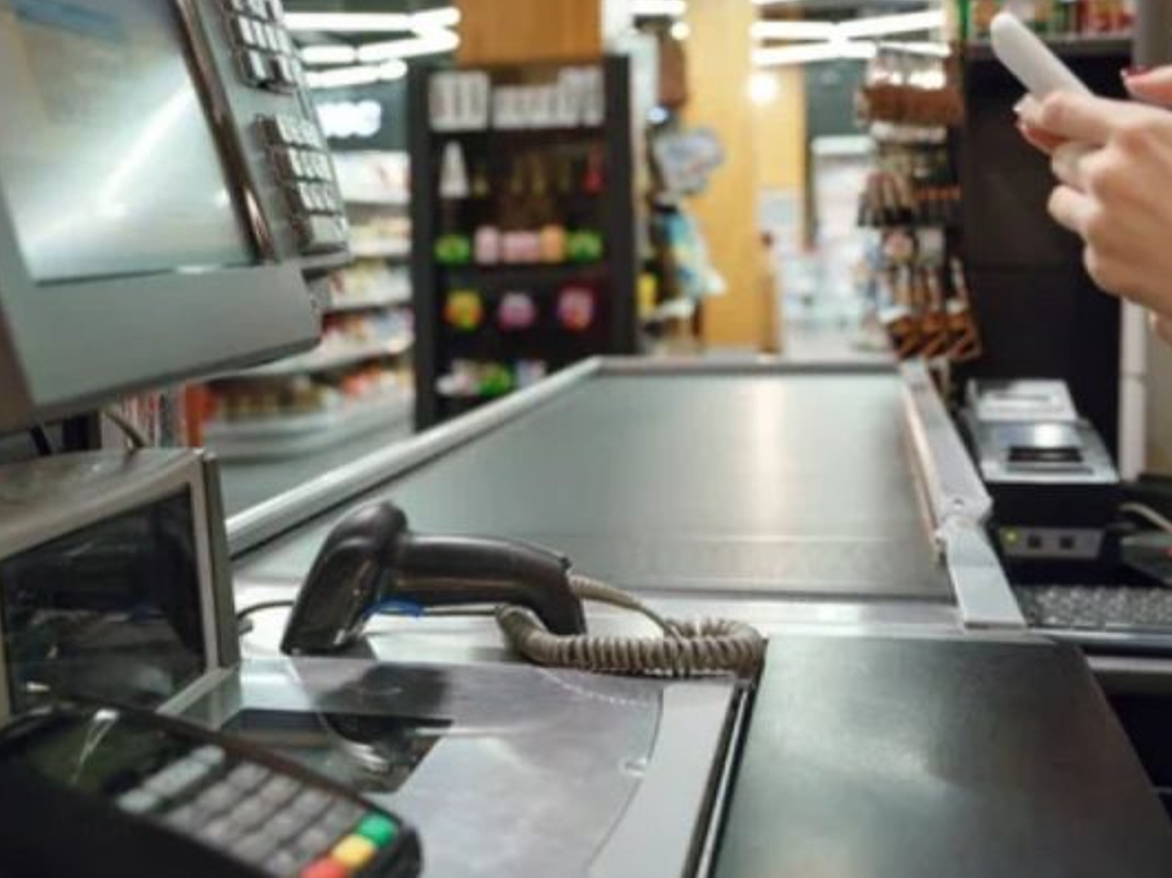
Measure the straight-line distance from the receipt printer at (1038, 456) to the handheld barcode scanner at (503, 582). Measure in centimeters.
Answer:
75.4 centimeters or so.
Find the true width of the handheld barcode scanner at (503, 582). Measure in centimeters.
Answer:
5.8 centimeters or so.
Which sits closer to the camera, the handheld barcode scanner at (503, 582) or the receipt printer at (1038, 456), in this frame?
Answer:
The handheld barcode scanner is nearer the lens.
